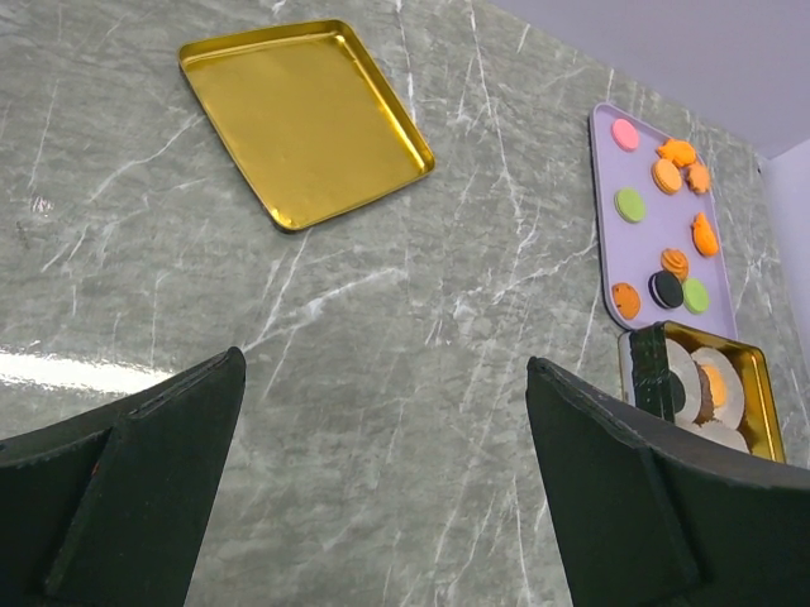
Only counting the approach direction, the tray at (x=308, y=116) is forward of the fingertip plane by 0.324 m.
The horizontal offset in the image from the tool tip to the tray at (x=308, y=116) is 0.082 m left.
